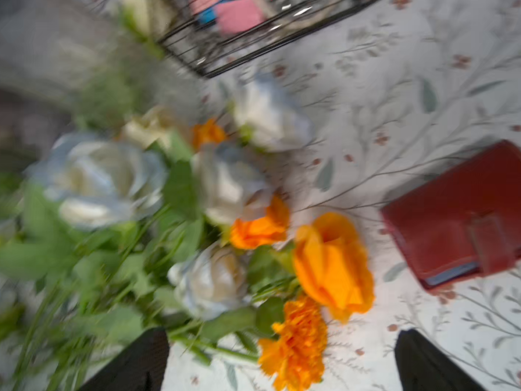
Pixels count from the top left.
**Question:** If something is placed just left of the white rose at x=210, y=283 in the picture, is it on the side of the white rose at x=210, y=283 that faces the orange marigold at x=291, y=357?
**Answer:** No

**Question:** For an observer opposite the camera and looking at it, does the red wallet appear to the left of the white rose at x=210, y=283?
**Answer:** Yes

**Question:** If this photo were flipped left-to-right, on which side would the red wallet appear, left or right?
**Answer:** Left

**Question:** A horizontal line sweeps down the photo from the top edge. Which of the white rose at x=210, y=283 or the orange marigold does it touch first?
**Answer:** The white rose

